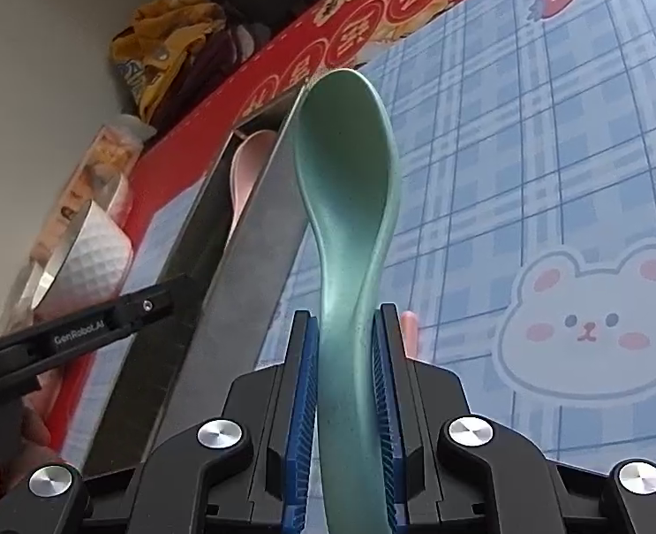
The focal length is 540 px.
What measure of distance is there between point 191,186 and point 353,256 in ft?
1.481

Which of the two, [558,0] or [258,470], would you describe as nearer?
[258,470]

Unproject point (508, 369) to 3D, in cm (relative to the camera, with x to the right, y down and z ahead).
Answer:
(5.6, 3.3, 16.3)

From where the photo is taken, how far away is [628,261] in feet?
0.476

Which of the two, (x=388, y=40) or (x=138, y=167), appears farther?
(x=138, y=167)

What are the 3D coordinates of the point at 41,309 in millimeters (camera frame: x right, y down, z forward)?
(-309, 54, 535)

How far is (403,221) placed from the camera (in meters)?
0.243

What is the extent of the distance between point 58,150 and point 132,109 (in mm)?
201

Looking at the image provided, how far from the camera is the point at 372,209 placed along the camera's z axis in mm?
134

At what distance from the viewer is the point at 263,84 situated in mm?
534

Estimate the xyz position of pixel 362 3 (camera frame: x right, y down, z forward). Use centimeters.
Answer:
(2.9, -22.8, 43.7)

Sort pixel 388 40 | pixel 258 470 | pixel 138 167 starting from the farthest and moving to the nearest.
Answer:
1. pixel 138 167
2. pixel 388 40
3. pixel 258 470

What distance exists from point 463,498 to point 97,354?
523 mm

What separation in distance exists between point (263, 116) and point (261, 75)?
233mm

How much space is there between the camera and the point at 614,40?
18.5cm

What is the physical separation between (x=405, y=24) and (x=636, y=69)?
210 mm

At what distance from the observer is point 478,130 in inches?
9.08

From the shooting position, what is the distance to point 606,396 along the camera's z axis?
132 millimetres

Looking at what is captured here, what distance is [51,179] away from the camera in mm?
936

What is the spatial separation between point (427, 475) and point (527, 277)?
0.113 meters

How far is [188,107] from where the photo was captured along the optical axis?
88.3 cm

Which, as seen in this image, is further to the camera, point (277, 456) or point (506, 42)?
point (506, 42)

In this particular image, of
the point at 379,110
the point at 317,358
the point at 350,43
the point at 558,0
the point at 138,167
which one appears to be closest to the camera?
the point at 317,358
